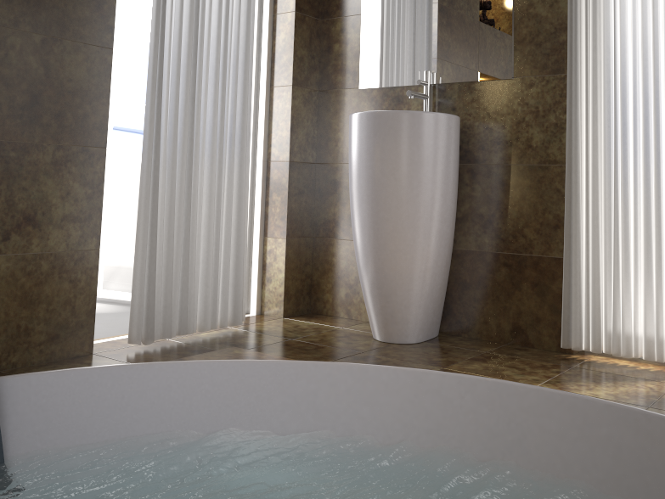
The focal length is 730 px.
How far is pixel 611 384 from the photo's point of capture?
8.04ft

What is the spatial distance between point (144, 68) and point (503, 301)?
2167 millimetres

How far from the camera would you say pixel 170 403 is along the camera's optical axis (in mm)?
1630

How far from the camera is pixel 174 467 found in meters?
1.43

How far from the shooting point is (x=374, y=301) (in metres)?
2.96

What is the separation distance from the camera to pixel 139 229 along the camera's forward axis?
2.71m

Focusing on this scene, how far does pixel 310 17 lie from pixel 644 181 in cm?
172

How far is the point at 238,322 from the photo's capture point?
3125mm

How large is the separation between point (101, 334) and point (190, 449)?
69.4 inches

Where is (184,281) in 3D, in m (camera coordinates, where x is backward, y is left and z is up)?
(-2.89, 0.56, -0.11)

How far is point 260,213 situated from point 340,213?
379 millimetres

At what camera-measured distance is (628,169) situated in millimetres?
2657

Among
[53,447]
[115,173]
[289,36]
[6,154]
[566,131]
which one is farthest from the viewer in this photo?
[115,173]

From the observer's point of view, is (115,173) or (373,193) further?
(115,173)

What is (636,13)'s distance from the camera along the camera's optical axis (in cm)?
260

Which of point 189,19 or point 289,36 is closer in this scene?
point 189,19

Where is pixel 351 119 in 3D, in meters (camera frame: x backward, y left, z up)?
(-2.94, -0.08, 0.53)

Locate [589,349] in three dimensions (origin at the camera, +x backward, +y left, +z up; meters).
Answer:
(-2.78, -0.94, -0.36)

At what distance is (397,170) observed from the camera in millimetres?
2799

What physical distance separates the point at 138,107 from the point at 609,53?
236 cm

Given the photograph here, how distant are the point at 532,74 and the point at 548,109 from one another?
0.52ft

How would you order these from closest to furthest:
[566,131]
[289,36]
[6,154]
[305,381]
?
[305,381] → [6,154] → [566,131] → [289,36]

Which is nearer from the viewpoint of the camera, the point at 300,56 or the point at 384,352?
the point at 384,352
